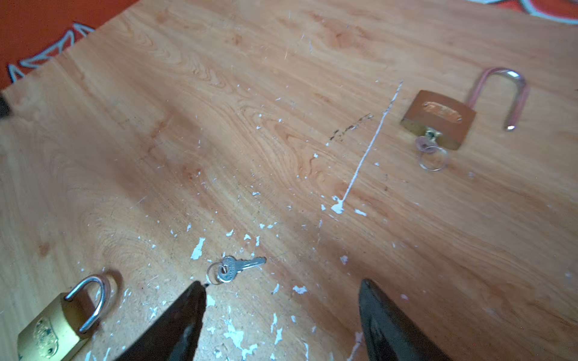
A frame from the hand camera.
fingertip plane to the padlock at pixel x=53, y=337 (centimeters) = 3
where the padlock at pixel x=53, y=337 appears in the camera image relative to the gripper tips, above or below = below
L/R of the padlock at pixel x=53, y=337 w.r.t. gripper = left
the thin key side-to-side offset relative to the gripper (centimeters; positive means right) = -4
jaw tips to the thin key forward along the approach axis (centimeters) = 7
